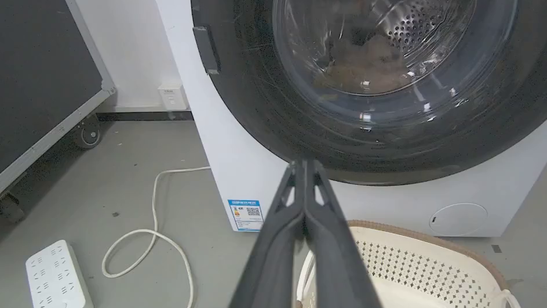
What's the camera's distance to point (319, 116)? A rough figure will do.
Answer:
45 cm from the camera.
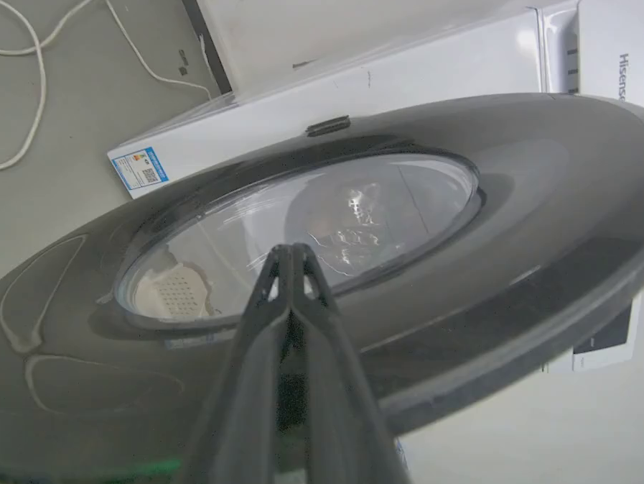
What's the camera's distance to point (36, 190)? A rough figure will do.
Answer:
54 cm from the camera.
